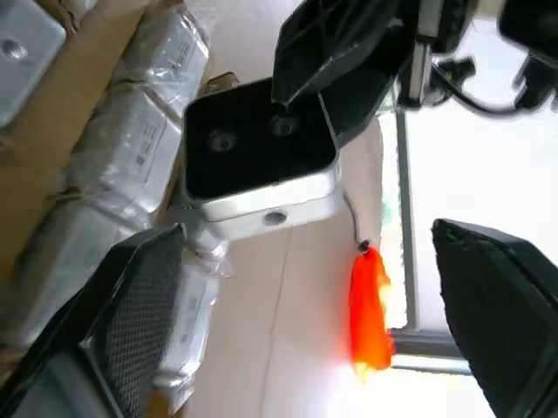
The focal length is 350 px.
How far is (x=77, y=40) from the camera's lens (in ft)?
0.383

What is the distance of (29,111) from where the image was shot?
0.333 feet

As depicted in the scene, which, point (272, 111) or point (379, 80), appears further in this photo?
point (379, 80)

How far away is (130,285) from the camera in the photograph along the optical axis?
0.216 feet

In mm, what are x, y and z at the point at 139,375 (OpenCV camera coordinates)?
(-28, 35, 71)

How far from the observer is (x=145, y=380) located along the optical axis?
0.074 m

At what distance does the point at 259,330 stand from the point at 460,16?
227mm

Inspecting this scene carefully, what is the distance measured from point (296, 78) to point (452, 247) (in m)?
0.064

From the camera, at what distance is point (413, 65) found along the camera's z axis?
132mm

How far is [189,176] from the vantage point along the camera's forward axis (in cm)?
10.2

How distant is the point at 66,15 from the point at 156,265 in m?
0.085

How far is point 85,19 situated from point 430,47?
0.407 ft

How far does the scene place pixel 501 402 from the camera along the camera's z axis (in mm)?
68

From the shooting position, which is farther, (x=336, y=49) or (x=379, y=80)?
(x=379, y=80)

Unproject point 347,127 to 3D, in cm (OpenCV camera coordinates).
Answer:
(2.5, -2.8, 11.9)

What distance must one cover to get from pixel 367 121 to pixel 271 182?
0.050 meters

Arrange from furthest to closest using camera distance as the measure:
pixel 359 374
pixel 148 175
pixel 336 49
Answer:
1. pixel 359 374
2. pixel 148 175
3. pixel 336 49

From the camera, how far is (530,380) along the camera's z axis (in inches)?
2.42

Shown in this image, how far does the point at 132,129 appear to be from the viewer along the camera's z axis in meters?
0.126

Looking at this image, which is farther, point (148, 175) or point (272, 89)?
point (148, 175)

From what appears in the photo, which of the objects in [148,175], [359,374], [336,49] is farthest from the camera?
[359,374]

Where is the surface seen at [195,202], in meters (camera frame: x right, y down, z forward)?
(-0.022, -0.002, 0.097)

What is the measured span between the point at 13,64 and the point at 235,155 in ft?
0.207
